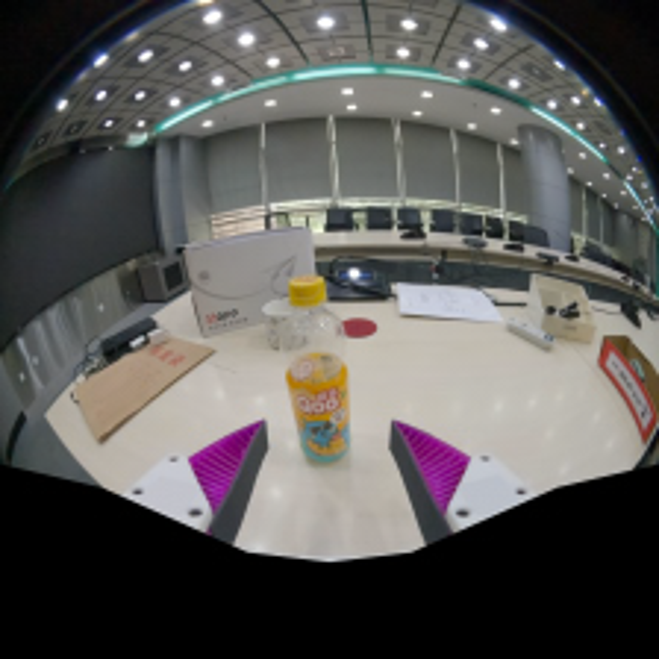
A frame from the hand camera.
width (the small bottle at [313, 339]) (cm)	5.4
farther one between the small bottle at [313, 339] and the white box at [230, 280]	white box
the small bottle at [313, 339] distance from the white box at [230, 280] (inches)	16.9
